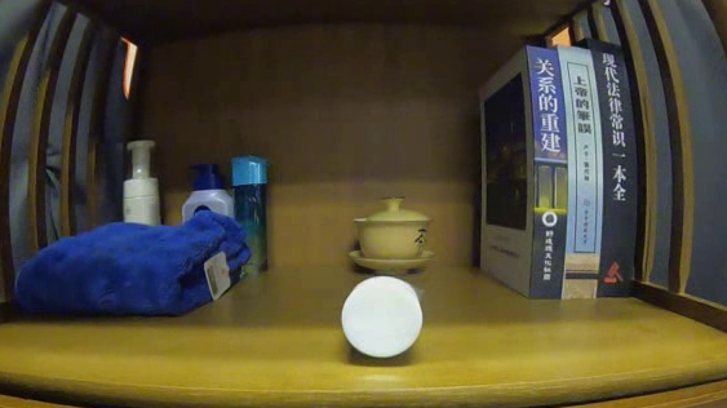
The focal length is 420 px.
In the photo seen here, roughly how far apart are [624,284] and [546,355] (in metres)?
0.19

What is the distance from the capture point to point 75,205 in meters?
0.38

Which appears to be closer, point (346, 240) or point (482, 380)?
point (482, 380)

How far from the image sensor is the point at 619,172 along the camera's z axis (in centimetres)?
32.1

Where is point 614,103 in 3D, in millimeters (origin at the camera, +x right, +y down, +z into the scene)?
(213, -118, 320)

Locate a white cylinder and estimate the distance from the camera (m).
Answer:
(382,316), 0.188 m

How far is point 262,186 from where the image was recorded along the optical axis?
480 millimetres

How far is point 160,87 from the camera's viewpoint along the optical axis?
0.53 m

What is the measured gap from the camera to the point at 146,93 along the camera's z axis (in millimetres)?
531

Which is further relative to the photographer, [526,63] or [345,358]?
[526,63]

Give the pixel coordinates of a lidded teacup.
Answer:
(391, 230)

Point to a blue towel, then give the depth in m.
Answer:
(124, 270), 0.267 m

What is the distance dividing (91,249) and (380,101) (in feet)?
1.24

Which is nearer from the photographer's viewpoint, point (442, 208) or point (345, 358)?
point (345, 358)

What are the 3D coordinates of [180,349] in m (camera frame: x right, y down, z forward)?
(-0.104, 0.086, 0.206)

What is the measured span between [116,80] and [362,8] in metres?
0.33

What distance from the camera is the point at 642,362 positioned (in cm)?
17.2

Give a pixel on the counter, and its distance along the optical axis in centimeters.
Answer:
[545,357], 18.7 centimeters

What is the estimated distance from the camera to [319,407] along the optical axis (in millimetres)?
152

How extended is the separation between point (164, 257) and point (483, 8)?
48.4 centimetres

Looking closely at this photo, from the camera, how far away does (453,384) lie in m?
0.16
